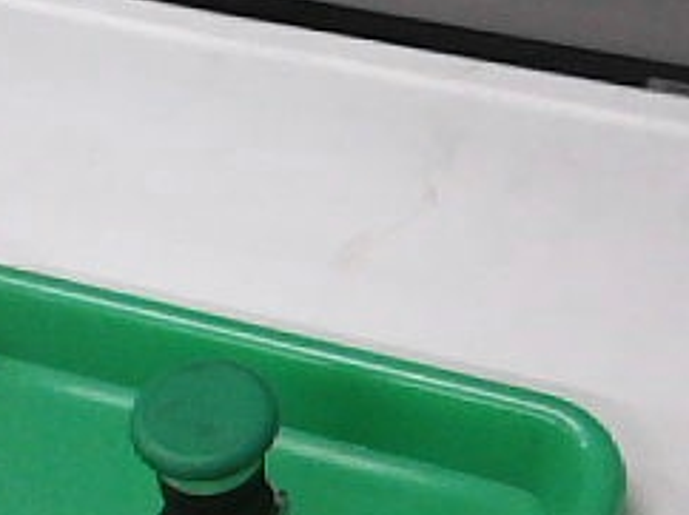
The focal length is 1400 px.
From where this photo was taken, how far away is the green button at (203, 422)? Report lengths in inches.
About 14.0 in.
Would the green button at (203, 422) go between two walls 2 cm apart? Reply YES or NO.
NO.
